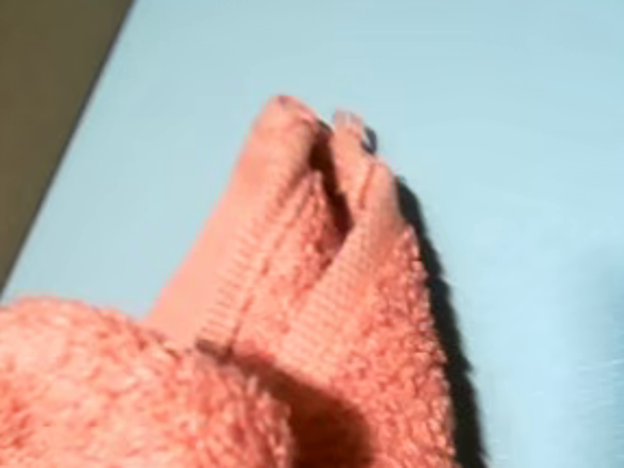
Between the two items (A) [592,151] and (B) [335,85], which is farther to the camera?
(B) [335,85]

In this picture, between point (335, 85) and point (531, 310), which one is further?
point (335, 85)

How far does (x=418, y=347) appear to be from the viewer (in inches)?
3.78

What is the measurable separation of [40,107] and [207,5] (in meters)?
0.042

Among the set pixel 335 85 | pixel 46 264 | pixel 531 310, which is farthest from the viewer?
pixel 46 264

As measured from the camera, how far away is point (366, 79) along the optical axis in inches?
4.70

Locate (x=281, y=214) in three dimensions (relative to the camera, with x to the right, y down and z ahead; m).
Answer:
(-0.004, -0.003, 0.109)

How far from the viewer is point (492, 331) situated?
9.8 cm

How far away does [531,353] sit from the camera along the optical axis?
9.4cm

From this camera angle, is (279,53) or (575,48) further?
(279,53)

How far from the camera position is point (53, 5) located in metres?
0.152

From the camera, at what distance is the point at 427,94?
11.3 centimetres

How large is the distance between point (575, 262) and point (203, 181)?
0.064 metres

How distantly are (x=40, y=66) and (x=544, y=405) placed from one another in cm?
11.6

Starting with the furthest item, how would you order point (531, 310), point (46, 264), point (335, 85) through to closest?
point (46, 264)
point (335, 85)
point (531, 310)

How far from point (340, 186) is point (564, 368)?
41mm

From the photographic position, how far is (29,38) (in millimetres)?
150

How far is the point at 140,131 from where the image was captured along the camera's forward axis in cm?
14.3

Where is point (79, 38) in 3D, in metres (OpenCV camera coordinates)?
(-0.047, -0.038, 0.158)

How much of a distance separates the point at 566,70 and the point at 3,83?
0.336 feet

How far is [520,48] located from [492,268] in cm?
3.0

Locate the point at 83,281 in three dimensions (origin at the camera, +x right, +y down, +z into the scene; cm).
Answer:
(-4.3, 0.9, 14.1)

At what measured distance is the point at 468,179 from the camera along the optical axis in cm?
10.6
